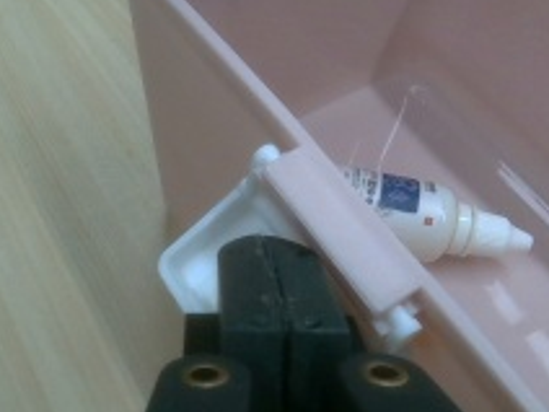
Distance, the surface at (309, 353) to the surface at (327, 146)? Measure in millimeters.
I get 200 millimeters.
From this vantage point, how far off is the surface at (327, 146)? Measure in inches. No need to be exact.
Around 10 inches.
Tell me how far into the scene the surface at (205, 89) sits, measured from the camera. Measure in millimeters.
Maybe 114 millimeters.
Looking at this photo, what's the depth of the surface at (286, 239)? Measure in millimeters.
Around 90 millimeters.
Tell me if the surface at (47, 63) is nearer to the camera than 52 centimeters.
Yes
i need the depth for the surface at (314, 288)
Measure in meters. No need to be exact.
Approximately 0.08 meters.
